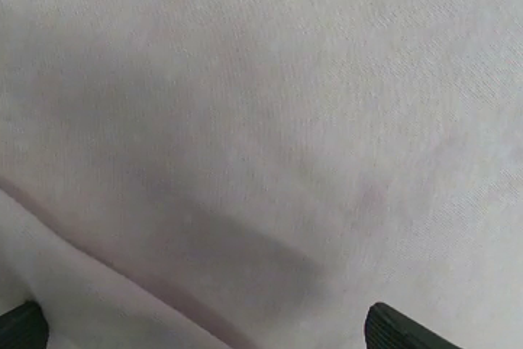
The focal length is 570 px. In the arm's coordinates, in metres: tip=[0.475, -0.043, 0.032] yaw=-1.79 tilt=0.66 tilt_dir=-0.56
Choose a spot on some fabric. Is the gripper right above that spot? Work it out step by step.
Fabric: pixel (210, 122)
Spot straight below the gripper: (190, 297)
Gap right in the picture ≈ 0.006 m
Gap up in the picture ≈ 0.050 m
Picture right, in the arm's axes = (cos(yaw), sin(yaw)) = (cos(-1.79), sin(-1.79)) = (-0.217, -0.976)
Picture up, in the arm's axes = (-sin(yaw), cos(yaw)) = (0.976, -0.217)
Move = gap right * picture right + gap up * picture up = 0.006 * (-0.217, -0.976) + 0.050 * (0.976, -0.217) = (0.047, -0.017) m
Target = tip + move = (0.475, -0.043) + (0.047, -0.017) = (0.522, -0.060) m
Length of the move = sqrt(0.047^2 + (-0.017)^2) = 0.050 m
Lined up (within 0.02 m)? 0.050 >= 0.02, so no
